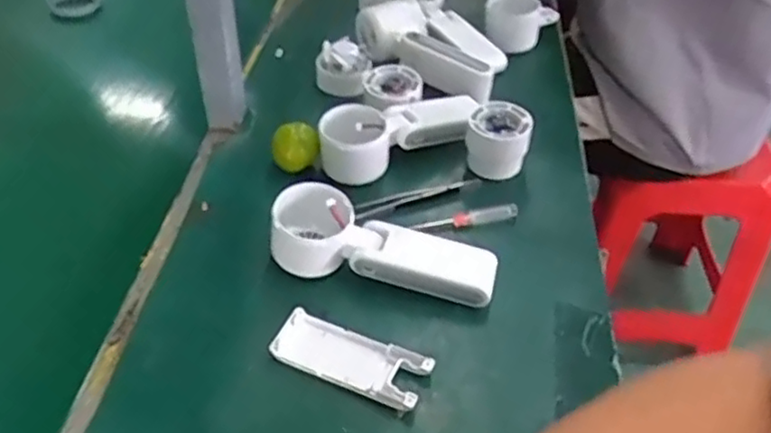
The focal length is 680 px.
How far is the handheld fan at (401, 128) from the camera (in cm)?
61.0
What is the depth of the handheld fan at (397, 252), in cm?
51.0
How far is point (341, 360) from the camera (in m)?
0.46
